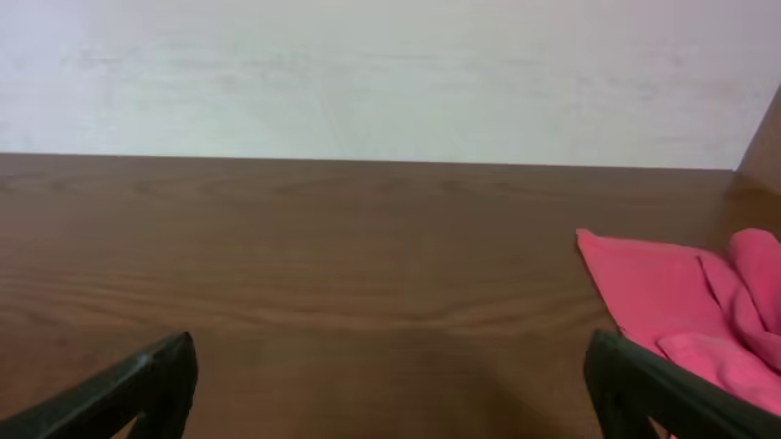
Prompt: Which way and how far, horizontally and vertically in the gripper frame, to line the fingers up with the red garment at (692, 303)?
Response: Go 26.7 cm right and 14.0 cm down.

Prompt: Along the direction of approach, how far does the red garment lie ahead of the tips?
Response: Around 21.2 cm forward.

